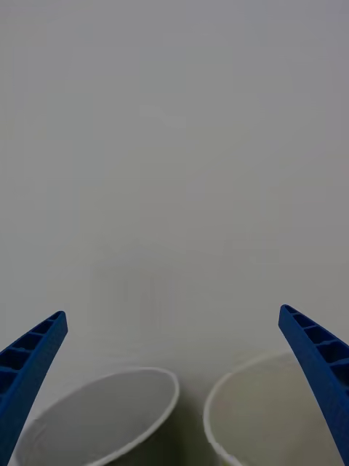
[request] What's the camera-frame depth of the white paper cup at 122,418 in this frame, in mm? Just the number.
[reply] 389
